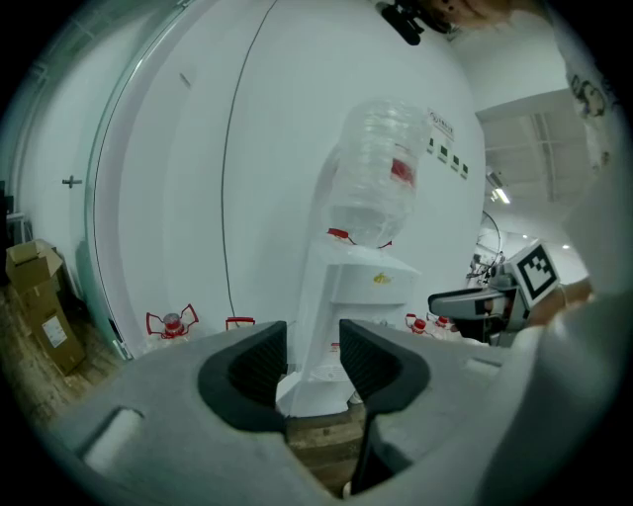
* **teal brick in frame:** No.
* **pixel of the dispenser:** 356,288
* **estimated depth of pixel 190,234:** 47 cm.
